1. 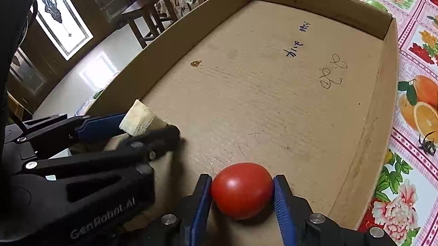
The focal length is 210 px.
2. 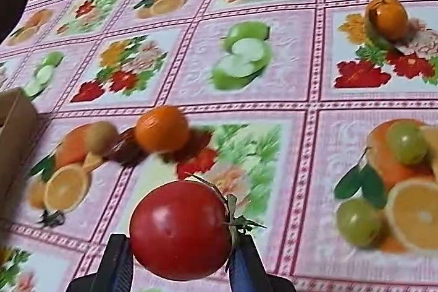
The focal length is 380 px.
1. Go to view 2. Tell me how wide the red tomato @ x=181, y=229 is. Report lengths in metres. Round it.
0.03 meters
